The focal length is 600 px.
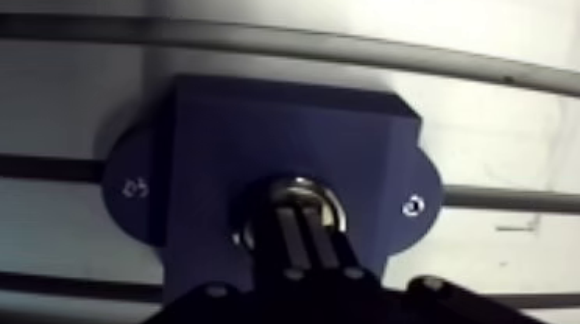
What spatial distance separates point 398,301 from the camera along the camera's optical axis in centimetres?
13.0

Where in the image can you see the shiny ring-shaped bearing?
(286,186)

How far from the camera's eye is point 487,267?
240mm

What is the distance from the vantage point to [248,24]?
0.184 m

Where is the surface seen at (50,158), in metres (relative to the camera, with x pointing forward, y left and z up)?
(0.197, 0.083, 0.002)

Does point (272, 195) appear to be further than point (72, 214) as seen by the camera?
No

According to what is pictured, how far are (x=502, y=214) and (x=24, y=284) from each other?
192 millimetres

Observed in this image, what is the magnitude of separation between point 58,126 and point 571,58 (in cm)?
18.7

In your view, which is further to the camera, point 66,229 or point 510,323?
point 66,229

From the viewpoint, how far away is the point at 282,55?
19.3cm

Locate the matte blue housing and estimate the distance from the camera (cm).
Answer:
(211,145), 17.2 cm

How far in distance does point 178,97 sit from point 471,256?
139mm

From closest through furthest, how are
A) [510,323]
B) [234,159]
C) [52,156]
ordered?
[510,323]
[234,159]
[52,156]

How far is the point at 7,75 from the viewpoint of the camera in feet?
0.582

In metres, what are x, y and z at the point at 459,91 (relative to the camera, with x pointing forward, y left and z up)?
(0.206, -0.060, 0.025)

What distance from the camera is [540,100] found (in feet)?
0.697

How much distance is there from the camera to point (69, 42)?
177 mm

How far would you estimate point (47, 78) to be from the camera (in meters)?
0.181

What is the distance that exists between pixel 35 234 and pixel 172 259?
0.059 m
